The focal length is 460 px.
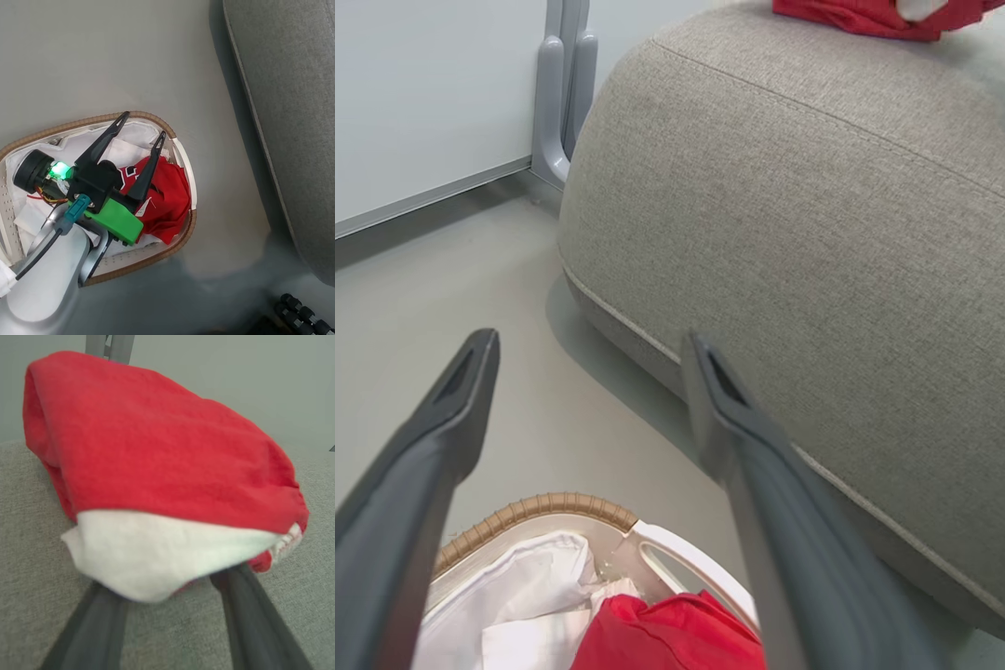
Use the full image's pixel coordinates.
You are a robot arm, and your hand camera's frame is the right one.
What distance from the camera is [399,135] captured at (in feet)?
1.411

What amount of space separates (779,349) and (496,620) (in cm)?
25.4

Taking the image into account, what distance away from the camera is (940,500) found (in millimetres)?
320

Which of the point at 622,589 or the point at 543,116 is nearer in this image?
the point at 622,589

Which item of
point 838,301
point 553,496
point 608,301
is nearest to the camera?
point 553,496

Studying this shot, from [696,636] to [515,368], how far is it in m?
0.327

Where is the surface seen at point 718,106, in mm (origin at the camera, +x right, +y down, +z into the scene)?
(32, -148, 296)

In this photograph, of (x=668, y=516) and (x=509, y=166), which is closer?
(x=668, y=516)

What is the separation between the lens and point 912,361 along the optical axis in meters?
0.289

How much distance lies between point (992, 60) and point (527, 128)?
0.491 metres

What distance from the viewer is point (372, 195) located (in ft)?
1.446

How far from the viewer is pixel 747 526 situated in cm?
7.6

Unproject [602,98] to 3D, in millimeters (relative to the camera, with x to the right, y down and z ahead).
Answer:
(-51, -187, 343)

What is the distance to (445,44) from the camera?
418mm

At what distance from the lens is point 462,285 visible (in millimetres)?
520

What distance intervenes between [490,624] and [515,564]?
46 millimetres

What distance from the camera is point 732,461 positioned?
80mm
